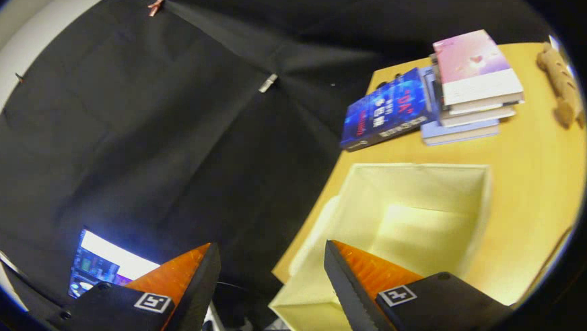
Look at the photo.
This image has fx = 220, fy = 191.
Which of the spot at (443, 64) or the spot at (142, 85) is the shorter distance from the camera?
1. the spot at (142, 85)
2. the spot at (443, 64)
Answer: 2
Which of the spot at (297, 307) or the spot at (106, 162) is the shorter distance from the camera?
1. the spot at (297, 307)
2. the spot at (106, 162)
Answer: 1
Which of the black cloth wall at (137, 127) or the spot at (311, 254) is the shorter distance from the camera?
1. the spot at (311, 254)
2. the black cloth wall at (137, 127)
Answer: 1
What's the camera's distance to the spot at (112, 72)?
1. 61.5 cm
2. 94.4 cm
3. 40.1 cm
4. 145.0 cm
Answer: 1
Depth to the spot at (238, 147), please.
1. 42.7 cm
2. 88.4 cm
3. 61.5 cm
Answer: 2
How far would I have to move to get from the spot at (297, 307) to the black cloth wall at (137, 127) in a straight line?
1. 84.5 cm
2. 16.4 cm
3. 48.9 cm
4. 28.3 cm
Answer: 1
